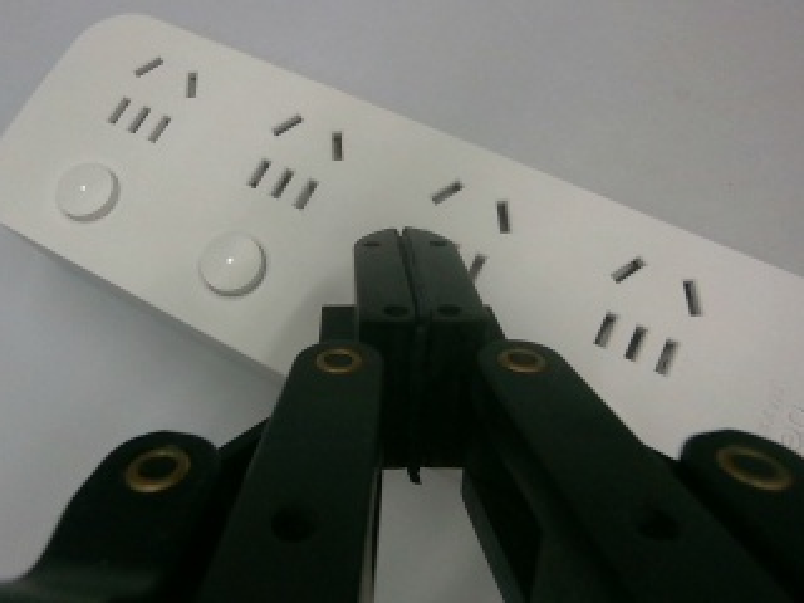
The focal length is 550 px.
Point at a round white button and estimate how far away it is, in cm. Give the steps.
Pixel: (234, 257)
Opposite edges: (199, 265), (265, 265)
Span in the image = 265 − 199 = 66 px
Actual span ≈ 1.5 cm
Depth = focal length × actual span / span in the image = 550 × 1.5 / 66 = 12.5 cm
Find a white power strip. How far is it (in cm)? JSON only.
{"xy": [197, 172], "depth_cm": 13.2}
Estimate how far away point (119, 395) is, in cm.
14.8
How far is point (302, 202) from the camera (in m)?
0.128
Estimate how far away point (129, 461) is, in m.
0.061
